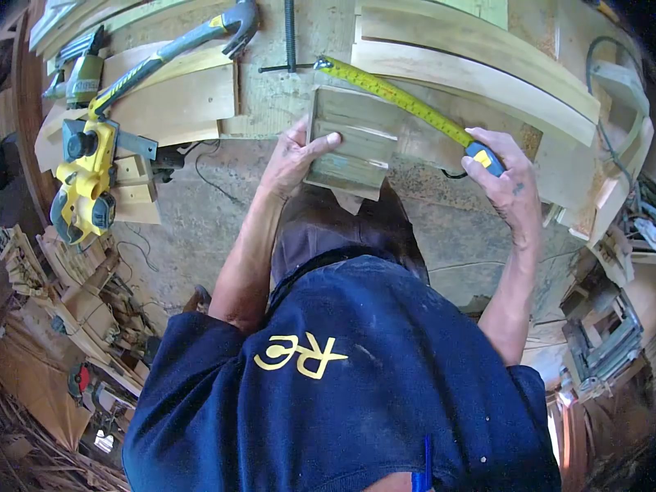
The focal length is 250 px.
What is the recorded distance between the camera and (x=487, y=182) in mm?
254

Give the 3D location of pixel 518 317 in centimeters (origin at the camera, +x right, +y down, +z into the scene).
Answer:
(26.0, 9.2, 26.1)

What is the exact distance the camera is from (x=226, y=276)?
344 millimetres

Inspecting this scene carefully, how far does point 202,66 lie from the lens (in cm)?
26.8

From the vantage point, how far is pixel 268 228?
367mm

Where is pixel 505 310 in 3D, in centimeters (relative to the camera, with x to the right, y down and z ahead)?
(24.4, 8.4, 27.5)

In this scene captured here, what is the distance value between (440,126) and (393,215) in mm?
417

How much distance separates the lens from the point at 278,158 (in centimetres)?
34.0

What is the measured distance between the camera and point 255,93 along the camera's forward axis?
13.34 inches

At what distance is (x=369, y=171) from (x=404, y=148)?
0.084 meters

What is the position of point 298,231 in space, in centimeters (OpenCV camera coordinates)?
(-6.4, -3.2, 54.7)

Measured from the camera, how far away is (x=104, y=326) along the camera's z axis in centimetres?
138.4

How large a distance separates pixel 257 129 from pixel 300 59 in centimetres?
13.8

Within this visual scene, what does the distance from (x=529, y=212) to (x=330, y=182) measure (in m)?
0.296

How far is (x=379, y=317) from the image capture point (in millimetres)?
241

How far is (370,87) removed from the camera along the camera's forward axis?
25.3 cm
